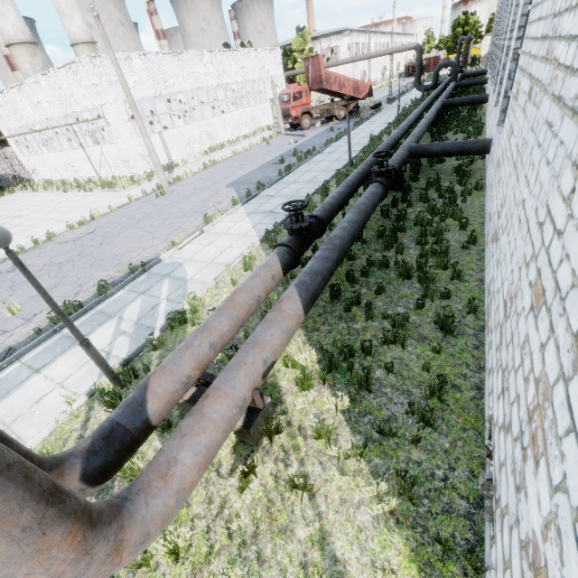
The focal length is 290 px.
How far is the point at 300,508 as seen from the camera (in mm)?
3641

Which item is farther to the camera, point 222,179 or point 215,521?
point 222,179

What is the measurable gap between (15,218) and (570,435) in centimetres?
2745

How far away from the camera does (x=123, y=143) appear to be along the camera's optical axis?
2205 centimetres

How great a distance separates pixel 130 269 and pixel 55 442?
5789mm

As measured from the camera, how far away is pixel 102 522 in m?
2.40

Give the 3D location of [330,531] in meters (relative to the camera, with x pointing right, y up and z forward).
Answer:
(0.49, -2.86, 3.40)

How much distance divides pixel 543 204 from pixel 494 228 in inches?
153

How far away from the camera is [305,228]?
6.88m

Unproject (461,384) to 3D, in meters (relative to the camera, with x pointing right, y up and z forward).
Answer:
(2.74, -1.52, 4.60)

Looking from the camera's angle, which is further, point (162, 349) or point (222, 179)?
point (222, 179)

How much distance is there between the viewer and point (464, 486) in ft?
11.6

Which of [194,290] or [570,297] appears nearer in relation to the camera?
[570,297]

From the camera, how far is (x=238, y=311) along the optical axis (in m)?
5.20

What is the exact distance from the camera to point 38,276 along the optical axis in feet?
36.0

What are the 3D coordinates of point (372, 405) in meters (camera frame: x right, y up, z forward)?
(1.32, -1.84, 4.57)

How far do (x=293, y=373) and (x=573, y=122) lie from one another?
4780 mm

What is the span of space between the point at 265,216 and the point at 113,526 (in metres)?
10.8

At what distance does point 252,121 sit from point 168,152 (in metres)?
13.5

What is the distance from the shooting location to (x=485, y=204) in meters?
9.46

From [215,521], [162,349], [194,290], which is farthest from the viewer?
[194,290]

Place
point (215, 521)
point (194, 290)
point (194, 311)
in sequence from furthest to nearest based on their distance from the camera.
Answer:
point (194, 290)
point (194, 311)
point (215, 521)

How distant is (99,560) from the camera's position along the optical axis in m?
2.30
